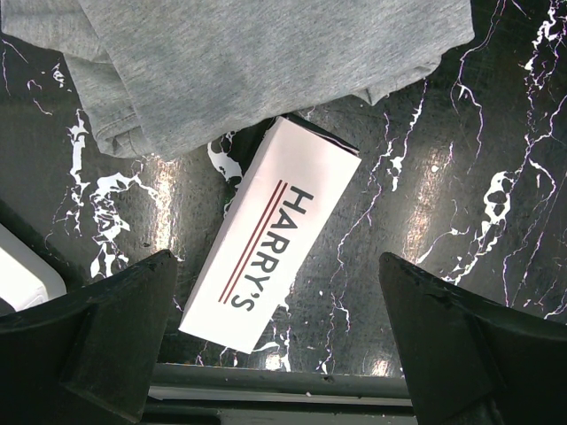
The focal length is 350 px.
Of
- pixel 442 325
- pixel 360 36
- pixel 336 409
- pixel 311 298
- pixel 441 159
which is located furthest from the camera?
pixel 336 409

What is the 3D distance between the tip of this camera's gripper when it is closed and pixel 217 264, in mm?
93

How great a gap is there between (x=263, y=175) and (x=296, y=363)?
0.180 metres

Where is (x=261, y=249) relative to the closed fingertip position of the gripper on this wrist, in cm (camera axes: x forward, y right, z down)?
(8.0, -1.3, 0.3)

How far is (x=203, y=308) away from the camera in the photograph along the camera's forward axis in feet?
0.786

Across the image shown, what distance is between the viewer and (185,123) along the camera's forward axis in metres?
0.199

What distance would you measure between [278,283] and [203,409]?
0.164m

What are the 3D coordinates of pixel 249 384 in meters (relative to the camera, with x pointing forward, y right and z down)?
(0.327, -0.034, 0.161)

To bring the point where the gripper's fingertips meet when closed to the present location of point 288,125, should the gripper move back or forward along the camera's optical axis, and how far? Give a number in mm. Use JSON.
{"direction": "forward", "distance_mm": 60}

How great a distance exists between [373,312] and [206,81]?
0.223m

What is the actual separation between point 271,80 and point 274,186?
0.063 m

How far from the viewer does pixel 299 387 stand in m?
0.333

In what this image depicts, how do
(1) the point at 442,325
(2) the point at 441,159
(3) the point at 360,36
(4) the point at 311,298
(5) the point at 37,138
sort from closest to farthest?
1. (1) the point at 442,325
2. (3) the point at 360,36
3. (5) the point at 37,138
4. (2) the point at 441,159
5. (4) the point at 311,298

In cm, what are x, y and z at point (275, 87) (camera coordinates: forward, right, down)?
(19.9, -0.5, -7.4)

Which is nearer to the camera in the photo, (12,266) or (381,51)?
(381,51)

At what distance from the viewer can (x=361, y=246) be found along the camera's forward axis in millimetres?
277

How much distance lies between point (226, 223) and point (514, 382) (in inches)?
7.45

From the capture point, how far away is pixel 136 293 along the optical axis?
10.6 cm

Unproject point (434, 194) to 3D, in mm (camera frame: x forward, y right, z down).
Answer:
(270, 117, -17)

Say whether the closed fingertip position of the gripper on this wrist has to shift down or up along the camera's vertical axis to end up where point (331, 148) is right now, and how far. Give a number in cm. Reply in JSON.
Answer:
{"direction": "up", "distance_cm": 6.1}

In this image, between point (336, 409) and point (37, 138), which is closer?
point (37, 138)

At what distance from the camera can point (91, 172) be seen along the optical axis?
239 mm

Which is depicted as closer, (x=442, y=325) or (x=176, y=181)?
(x=442, y=325)

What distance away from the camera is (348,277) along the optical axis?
28.4 cm

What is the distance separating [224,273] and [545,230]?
0.269 meters

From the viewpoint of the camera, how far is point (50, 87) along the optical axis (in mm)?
220

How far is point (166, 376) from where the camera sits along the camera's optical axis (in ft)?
1.016
